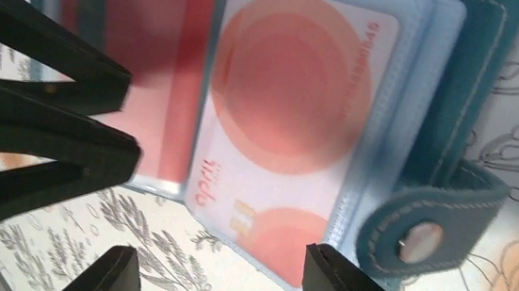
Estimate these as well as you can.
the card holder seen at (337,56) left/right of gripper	right
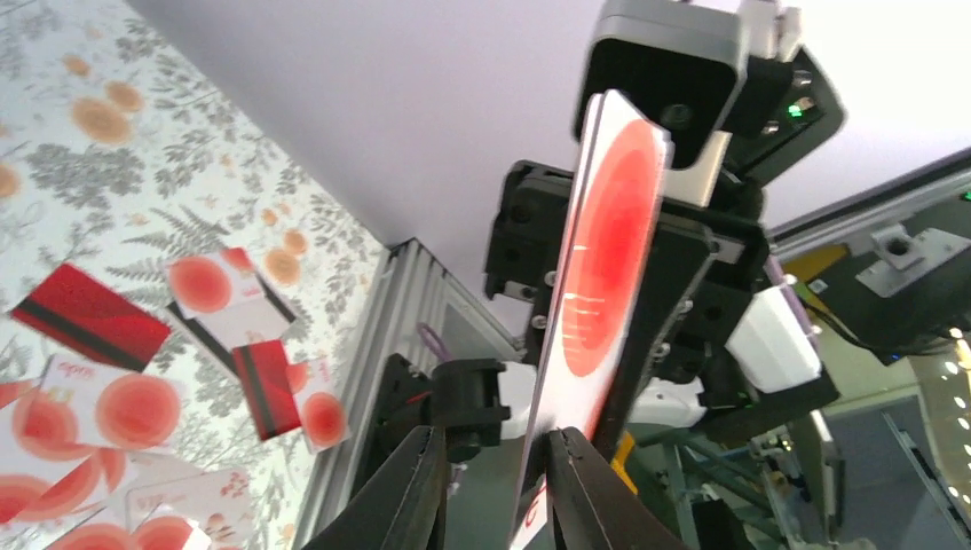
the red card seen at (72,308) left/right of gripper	left
